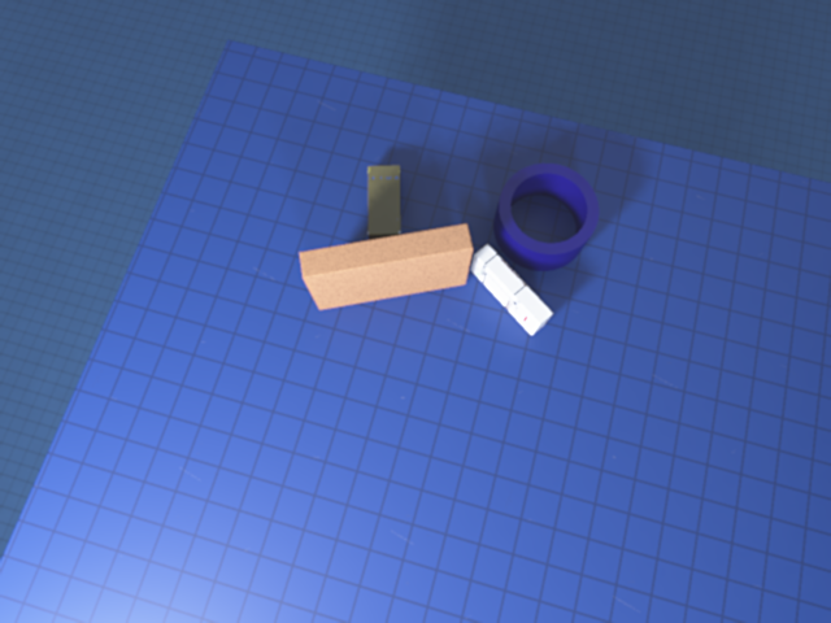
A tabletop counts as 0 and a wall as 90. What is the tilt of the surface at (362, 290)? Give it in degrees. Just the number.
90
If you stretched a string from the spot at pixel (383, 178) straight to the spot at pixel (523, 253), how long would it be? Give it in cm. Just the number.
16.7
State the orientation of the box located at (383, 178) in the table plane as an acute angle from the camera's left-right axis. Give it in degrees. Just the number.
89
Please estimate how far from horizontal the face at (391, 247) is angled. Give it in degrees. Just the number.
0
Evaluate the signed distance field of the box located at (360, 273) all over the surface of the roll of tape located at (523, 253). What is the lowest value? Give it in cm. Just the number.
4.5
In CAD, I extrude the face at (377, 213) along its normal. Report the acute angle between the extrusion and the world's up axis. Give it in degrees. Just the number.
0
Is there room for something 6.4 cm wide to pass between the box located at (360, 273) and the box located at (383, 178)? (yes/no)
no
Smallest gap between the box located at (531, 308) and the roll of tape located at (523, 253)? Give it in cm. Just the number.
2.0
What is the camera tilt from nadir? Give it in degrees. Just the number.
16
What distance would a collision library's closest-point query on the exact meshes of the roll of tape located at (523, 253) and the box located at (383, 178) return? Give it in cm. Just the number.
9.8
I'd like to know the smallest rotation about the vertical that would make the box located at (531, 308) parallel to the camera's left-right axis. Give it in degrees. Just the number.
50
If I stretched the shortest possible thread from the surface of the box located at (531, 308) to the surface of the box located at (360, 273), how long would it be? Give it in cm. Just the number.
0.9
